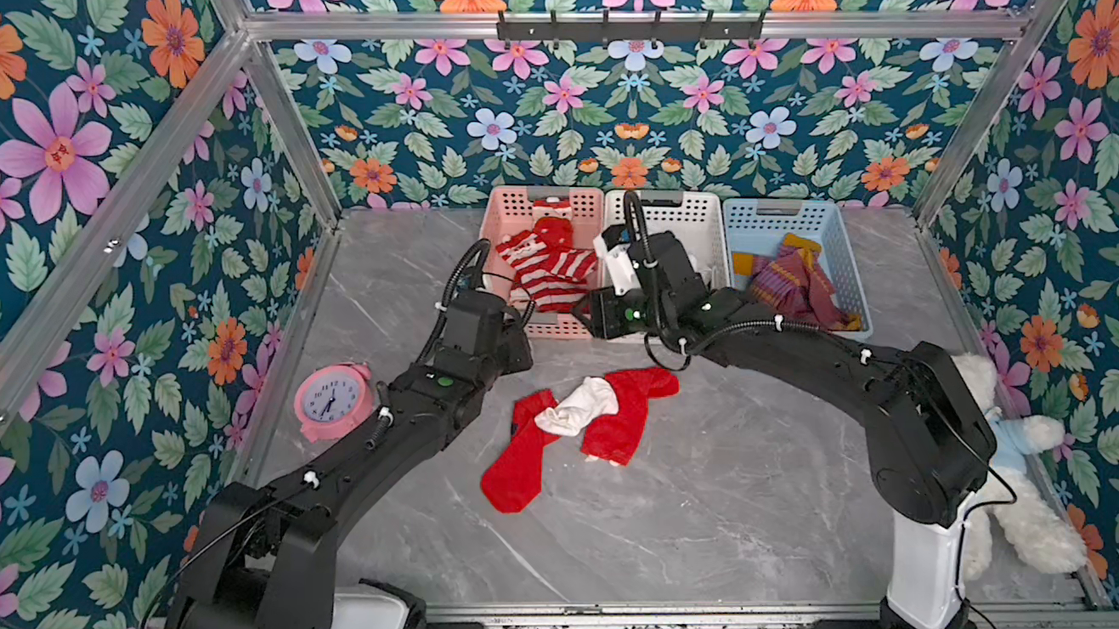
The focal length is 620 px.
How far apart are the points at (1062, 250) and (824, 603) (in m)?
0.612
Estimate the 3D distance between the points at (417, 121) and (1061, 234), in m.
1.038
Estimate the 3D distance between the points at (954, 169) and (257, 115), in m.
1.237
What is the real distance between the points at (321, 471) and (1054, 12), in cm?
112.9
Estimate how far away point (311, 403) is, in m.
0.941
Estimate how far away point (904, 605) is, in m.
0.641
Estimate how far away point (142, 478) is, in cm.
77.4
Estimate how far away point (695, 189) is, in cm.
121.8
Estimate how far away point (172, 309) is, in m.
0.840
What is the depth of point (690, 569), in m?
0.823
